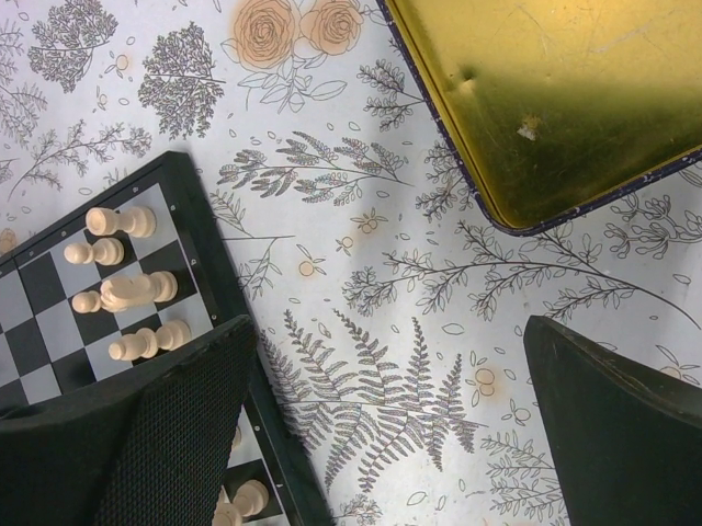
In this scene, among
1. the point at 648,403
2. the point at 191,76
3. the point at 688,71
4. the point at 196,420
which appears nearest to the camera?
the point at 648,403

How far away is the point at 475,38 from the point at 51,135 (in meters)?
0.274

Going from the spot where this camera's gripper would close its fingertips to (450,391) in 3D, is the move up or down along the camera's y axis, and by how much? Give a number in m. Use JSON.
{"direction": "down", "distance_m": 0.043}

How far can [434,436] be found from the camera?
0.233 m

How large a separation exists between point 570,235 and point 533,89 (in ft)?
0.215

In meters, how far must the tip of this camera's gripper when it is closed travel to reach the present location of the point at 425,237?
0.089

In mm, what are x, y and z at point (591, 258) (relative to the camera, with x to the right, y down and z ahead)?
(105, -2, 198)

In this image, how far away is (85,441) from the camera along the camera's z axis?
2.80 inches

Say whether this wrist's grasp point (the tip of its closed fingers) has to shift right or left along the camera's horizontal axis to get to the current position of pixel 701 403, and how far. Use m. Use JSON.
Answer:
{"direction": "right", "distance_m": 0.045}

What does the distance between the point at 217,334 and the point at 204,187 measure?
17.2 centimetres

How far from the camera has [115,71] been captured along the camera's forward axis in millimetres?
298

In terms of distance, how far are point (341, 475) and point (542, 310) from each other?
0.457 feet

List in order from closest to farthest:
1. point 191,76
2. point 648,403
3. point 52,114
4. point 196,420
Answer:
1. point 648,403
2. point 196,420
3. point 191,76
4. point 52,114

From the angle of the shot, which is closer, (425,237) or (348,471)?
(425,237)

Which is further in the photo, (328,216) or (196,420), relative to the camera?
(328,216)

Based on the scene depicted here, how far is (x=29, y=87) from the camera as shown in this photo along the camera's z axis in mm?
328

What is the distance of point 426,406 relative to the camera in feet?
0.768

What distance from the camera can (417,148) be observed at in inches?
8.90

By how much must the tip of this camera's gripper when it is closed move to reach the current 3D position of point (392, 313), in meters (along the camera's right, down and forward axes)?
(0.008, 0.006, 0.089)

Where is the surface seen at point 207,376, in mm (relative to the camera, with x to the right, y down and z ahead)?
(-33, 27, 114)

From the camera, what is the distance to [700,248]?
181 mm

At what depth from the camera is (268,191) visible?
26.1cm

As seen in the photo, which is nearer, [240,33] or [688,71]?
[688,71]

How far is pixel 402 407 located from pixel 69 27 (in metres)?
0.305

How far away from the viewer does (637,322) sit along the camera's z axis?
19.2 centimetres

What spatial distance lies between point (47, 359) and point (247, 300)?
147 mm

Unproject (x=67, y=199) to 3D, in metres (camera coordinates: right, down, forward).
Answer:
(-0.182, -0.041, 0.322)
